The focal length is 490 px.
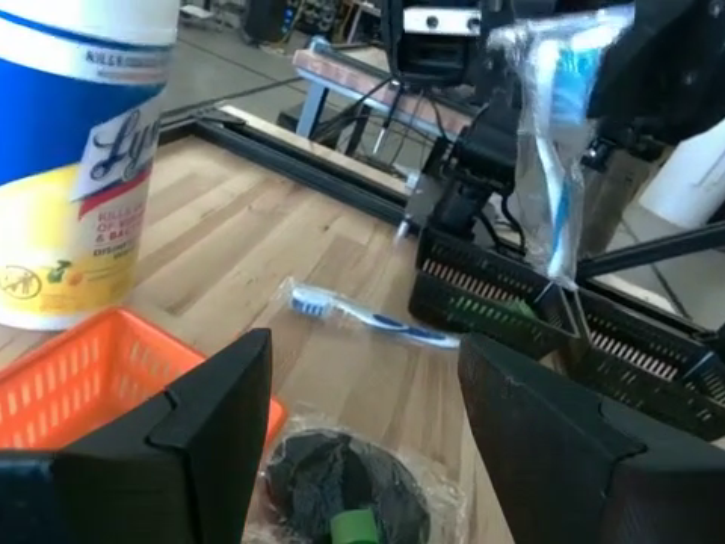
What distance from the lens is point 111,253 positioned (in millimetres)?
283

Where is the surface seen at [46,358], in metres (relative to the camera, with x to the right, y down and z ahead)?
(-0.147, 0.040, 0.215)

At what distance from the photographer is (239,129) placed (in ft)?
2.23

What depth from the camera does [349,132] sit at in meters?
2.60

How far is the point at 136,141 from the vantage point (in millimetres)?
255

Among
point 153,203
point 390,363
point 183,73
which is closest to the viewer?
point 390,363

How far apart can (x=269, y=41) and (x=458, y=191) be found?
511.7 centimetres

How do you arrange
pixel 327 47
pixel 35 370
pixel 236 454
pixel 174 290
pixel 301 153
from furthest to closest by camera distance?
1. pixel 327 47
2. pixel 301 153
3. pixel 174 290
4. pixel 35 370
5. pixel 236 454

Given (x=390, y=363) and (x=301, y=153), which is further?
(x=301, y=153)

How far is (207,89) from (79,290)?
3.55 meters

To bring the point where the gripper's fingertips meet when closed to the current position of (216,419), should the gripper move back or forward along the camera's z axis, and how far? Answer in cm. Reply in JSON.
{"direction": "back", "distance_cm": 4.4}

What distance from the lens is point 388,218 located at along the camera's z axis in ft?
2.08

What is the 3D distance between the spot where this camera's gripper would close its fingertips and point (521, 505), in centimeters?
4.1

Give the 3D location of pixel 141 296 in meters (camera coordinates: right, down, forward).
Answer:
(-0.164, 0.018, 0.350)

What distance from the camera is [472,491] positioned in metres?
0.32

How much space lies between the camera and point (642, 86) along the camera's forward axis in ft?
0.63

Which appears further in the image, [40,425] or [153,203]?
[153,203]

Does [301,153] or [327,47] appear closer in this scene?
[301,153]

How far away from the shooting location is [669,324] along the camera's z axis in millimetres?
662

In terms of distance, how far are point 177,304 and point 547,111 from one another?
288 mm

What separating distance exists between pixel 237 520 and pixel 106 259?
24.9 centimetres

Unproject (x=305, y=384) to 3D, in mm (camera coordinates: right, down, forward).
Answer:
(-40, 79, 341)

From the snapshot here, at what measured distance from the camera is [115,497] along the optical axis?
0.04 m

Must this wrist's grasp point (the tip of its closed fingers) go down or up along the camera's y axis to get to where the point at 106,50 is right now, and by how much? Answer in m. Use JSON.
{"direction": "up", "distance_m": 0.122}

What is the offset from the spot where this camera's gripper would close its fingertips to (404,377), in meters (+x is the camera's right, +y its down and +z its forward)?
(0.031, 0.062, 0.278)

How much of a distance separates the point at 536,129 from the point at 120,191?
8.51 inches

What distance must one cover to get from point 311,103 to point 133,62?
147.0cm
